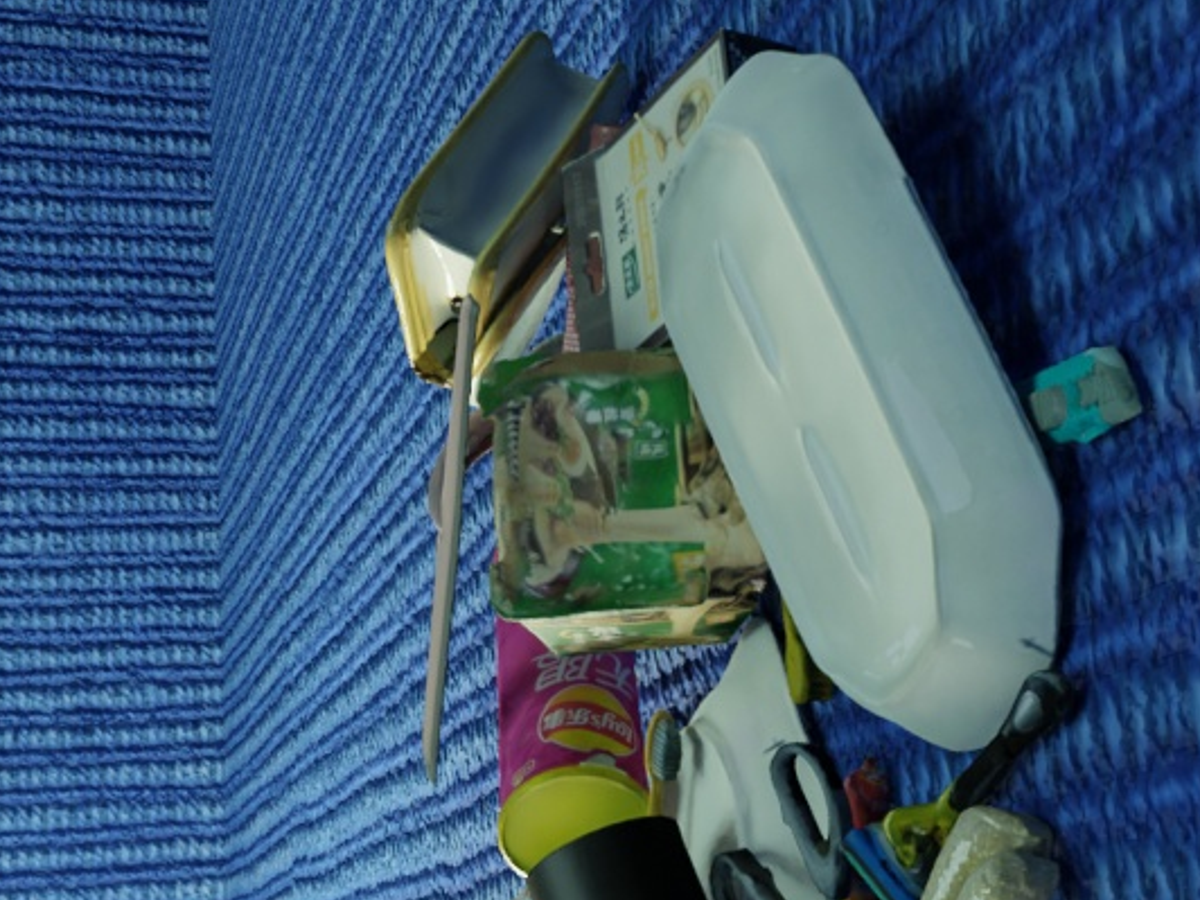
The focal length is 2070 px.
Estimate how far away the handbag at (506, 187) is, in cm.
106.5
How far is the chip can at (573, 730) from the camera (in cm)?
100.4
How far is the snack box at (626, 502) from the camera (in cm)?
88.1
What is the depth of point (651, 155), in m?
0.861
